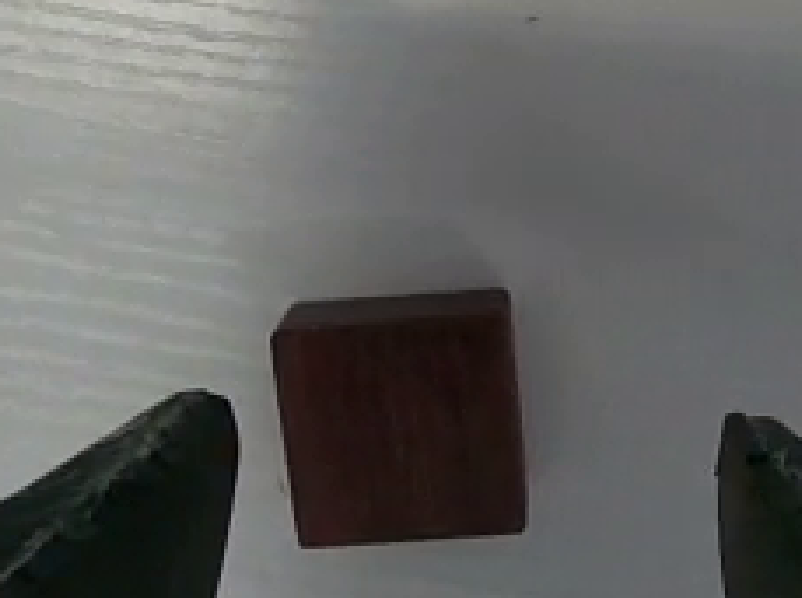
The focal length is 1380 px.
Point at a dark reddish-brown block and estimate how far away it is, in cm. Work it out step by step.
Pixel: (401, 393)
Endpoints: (390, 300), (409, 541)
Apparent size = sqrt((409 - 390)^2 + (541 - 300)^2) = 242 px
True size: about 3.1 cm
Depth = focal length * true size / apparent size = 1380 * 3.1 / 242 = 17.7 cm
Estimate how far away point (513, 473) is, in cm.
17.7
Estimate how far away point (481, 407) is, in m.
0.174
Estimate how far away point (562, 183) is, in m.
0.180
